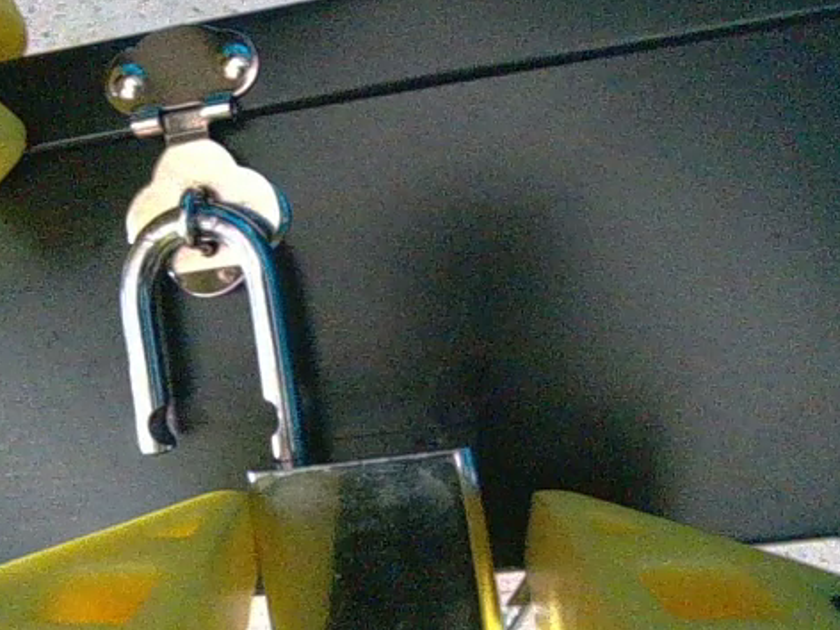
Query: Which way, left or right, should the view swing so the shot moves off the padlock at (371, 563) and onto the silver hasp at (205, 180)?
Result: left
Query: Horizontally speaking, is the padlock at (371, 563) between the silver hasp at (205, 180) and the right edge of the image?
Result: yes
